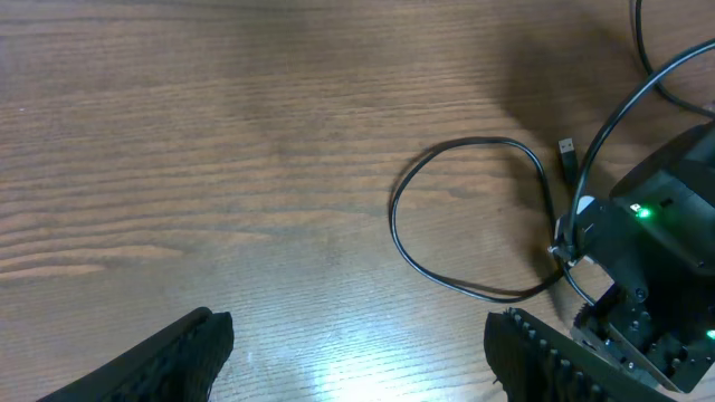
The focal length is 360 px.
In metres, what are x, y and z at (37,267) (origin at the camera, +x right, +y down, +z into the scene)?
(-0.254, 0.052, 0.283)

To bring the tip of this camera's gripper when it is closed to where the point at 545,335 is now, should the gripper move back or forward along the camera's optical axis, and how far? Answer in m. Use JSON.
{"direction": "back", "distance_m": 0.019}

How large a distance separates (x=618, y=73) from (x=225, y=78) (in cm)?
39.3

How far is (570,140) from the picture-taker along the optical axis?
1.156ft

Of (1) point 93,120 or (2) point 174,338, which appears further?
(1) point 93,120

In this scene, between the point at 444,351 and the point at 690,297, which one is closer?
the point at 690,297

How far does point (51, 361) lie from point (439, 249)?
13.11 inches

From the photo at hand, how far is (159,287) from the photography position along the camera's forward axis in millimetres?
298

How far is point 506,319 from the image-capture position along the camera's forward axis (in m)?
0.09

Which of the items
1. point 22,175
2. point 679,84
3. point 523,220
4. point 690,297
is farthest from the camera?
point 679,84

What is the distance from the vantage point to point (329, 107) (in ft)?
1.06

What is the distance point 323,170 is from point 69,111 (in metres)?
0.21

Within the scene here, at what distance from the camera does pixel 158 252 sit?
298 millimetres

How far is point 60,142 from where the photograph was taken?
28.6 cm

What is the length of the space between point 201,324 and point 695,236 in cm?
22.6

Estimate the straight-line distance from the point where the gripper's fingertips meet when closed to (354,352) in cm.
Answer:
25.2

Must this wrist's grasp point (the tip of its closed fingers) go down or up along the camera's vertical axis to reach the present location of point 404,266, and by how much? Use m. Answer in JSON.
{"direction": "down", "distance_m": 0.026}

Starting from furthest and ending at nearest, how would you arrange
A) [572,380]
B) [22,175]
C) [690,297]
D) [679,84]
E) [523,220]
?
[679,84] → [523,220] → [22,175] → [690,297] → [572,380]

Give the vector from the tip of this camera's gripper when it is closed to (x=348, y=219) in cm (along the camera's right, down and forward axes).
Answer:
(-1.0, -1.8, 23.0)

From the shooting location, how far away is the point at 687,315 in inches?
8.90

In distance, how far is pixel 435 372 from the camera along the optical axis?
1.112ft

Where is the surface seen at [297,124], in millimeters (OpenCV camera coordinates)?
(-55, -67, 318)

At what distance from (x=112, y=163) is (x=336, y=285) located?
0.694 feet

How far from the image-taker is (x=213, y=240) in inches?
12.03

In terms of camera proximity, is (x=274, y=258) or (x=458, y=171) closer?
(x=274, y=258)

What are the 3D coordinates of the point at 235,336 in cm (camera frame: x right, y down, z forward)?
(-10.7, 11.5, 30.8)

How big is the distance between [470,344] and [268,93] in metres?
0.30
